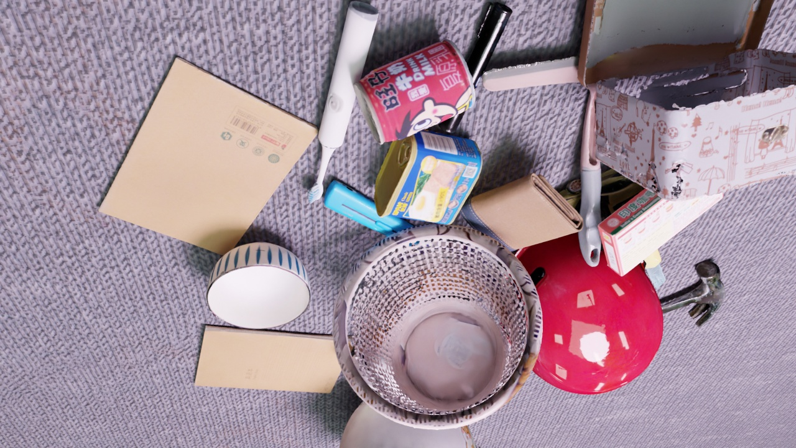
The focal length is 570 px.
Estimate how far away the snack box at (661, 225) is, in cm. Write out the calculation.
Edge pixels: (616, 273), (720, 193)
True size ≈ 14.7 cm
Apparent size = √((720 - 616)² + (273 - 193)²) = 131 px
Distance from the camera = focal length × true size / apparent size = 570 × 14.7 / 131 = 64.0 cm
